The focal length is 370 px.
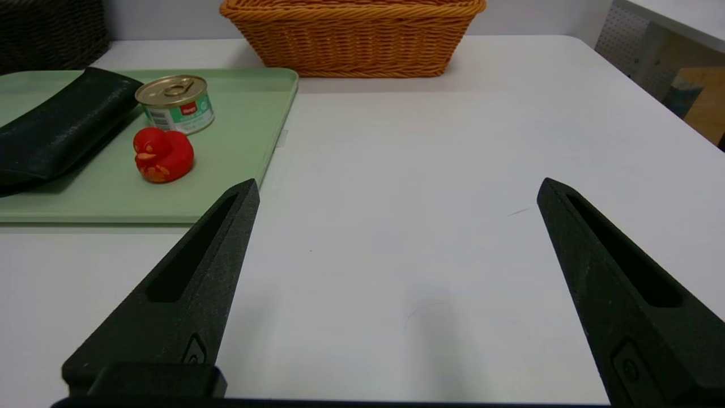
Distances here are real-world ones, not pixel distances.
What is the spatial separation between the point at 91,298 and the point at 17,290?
0.050 m

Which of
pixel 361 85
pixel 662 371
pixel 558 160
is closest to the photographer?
pixel 662 371

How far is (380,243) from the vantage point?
0.819ft

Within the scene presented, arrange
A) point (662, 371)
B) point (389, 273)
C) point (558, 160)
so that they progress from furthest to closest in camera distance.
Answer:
point (558, 160), point (389, 273), point (662, 371)

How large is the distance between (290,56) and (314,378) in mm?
373

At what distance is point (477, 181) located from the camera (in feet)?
0.981

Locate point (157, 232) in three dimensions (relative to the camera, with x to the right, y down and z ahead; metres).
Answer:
(-0.149, 0.019, 0.261)

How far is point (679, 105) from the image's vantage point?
4.818 feet

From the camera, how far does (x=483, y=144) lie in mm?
338

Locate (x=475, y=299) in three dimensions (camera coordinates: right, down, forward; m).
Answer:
(0.065, 0.055, 0.216)

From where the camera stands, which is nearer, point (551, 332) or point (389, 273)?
point (551, 332)

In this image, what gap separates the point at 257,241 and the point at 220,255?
0.560 ft

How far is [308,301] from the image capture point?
0.217 metres

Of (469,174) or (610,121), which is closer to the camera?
(469,174)

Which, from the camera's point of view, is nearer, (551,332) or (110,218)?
(551,332)

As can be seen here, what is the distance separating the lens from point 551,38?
561 mm

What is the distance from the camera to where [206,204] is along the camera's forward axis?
11.06 inches

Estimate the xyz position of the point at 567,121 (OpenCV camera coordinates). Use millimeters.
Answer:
(203, -85, 367)

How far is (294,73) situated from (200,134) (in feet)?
0.470

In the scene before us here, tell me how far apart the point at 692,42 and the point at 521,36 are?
0.424m

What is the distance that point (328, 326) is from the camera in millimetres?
204

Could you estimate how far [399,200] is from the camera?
0.283 metres

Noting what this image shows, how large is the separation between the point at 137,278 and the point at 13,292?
0.074m
